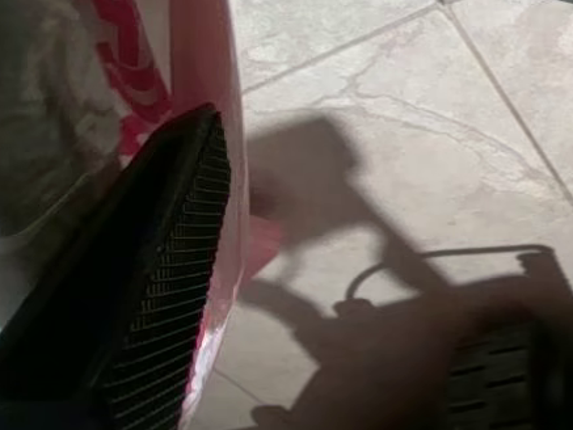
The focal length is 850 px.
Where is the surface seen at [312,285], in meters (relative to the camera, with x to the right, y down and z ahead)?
(0.019, 0.045, 0.561)

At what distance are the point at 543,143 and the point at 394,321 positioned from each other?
0.19 meters

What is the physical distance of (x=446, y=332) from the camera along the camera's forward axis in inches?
22.91

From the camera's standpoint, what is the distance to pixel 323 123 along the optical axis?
45.1cm

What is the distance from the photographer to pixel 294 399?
0.68 m

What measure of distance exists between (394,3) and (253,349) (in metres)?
0.32

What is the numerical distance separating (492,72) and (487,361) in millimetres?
191

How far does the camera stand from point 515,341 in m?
0.51

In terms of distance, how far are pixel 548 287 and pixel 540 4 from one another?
0.22 metres

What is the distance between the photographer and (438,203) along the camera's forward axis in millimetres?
485

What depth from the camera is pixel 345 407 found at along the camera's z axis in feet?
2.22

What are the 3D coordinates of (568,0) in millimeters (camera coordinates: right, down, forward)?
(119, -91, 341)

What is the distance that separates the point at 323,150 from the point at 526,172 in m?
0.11

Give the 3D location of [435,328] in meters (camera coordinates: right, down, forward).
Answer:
(0.103, 0.078, 0.578)

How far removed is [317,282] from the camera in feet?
1.83

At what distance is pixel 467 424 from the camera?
493 mm

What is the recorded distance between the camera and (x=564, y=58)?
39.2 centimetres
